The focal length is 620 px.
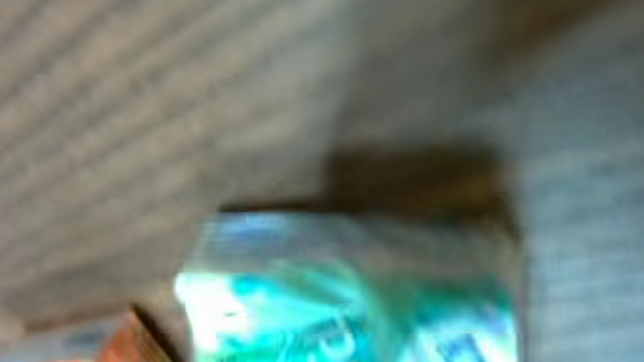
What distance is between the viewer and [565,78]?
0.11 meters

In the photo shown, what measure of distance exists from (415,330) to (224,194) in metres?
0.06

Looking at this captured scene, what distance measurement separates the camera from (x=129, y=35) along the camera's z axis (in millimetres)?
133

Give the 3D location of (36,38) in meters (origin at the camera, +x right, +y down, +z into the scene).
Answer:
(-0.063, -0.032, 0.141)

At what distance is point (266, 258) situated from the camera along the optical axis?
5.32 inches

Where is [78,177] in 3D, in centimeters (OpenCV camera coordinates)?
(-6.1, -0.1, 15.9)

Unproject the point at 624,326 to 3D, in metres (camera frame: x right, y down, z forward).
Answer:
(0.068, 0.033, 0.133)

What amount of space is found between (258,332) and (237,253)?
0.71 inches

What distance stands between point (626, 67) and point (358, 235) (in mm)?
62

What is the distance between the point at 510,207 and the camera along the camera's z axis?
0.417ft

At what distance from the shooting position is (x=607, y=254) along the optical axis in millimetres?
126

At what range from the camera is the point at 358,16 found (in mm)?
116

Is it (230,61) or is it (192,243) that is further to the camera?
(192,243)

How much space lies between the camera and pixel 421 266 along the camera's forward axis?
12.7 cm

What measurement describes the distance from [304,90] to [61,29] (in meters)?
0.06

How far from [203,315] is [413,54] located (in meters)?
0.07

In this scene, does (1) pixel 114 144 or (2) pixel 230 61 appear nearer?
(2) pixel 230 61

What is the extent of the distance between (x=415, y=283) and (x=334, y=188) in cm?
2.8

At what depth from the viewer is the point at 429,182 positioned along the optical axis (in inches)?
5.12

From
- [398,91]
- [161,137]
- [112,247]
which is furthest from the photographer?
[112,247]

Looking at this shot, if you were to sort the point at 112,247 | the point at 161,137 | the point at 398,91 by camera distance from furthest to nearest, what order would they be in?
1. the point at 112,247
2. the point at 161,137
3. the point at 398,91

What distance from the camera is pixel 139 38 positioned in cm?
13.3
